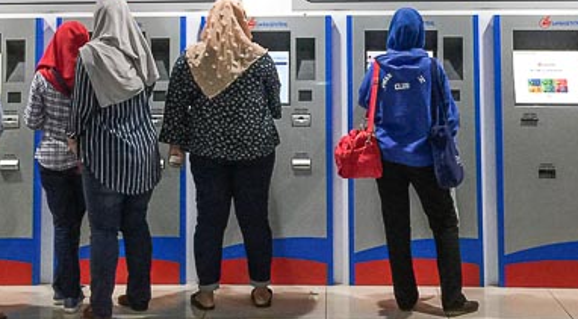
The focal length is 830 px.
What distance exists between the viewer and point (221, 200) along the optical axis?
3799 mm

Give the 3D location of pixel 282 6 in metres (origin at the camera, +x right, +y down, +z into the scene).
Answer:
(-0.04, -0.84, 4.49)

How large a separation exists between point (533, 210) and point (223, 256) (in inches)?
64.2

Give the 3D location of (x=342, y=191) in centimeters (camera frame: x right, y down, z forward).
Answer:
(29, 17, 442)

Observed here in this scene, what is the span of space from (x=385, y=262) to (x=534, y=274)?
0.77m

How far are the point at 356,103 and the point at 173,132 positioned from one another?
44.3 inches

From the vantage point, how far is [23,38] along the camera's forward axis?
4304 millimetres

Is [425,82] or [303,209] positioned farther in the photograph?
[303,209]

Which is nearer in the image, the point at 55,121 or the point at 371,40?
the point at 55,121

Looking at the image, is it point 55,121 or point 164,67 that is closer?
point 55,121

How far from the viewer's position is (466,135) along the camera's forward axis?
14.1 ft

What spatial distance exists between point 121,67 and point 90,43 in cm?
17

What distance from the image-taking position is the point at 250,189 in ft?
12.4

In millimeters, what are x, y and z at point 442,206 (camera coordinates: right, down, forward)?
(692, 209, 3750)

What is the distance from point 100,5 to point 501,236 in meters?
2.35

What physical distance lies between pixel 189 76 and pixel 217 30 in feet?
0.78

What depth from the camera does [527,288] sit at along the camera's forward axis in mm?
4360

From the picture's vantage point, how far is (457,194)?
435cm

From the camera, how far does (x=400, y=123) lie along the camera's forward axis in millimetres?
3683

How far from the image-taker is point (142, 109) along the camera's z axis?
3634 mm

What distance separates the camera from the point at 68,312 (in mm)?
3829
